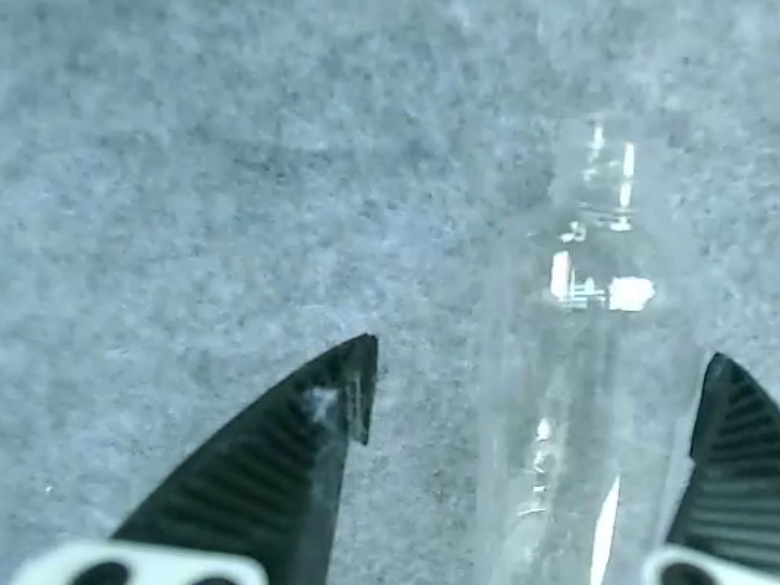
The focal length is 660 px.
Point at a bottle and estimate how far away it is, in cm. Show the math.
Pixel: (593, 361)
Edges: (482, 349), (706, 354)
Apparent span = √((706 - 482)² + (354 - 349)²) = 224 px
Real span ≈ 5.1 cm
Distance = focal length × real span / apparent span = 660 × 5.1 / 224 = 15.0 cm
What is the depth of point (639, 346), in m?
0.152
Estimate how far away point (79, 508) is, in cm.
18.2
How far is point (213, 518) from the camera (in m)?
0.082
